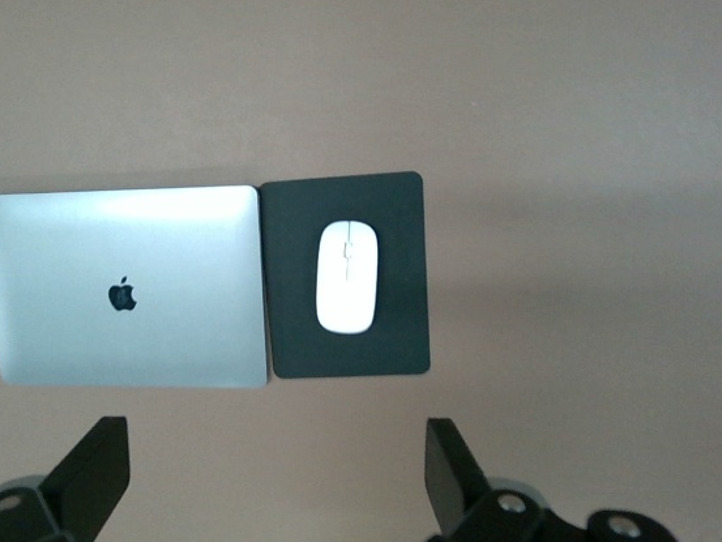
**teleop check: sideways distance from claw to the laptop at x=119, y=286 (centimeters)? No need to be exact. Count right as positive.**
-19

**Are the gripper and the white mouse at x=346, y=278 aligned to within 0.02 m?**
no

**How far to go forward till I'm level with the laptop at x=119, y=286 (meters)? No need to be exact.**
0.37

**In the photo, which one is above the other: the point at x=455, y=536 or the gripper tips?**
the gripper tips

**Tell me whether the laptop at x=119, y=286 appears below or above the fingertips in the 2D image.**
above

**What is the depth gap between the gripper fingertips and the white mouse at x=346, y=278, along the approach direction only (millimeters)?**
334

